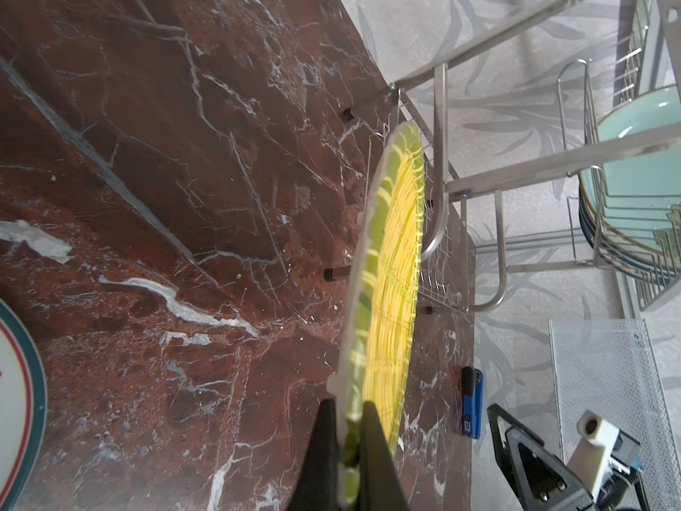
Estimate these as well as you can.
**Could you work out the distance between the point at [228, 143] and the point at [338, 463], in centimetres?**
27.0 centimetres

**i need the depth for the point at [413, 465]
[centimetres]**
48.2 centimetres

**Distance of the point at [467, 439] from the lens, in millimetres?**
701 millimetres

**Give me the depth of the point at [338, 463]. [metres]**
0.070 metres

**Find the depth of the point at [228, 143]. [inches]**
10.8 inches

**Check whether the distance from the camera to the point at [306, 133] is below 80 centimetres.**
Yep

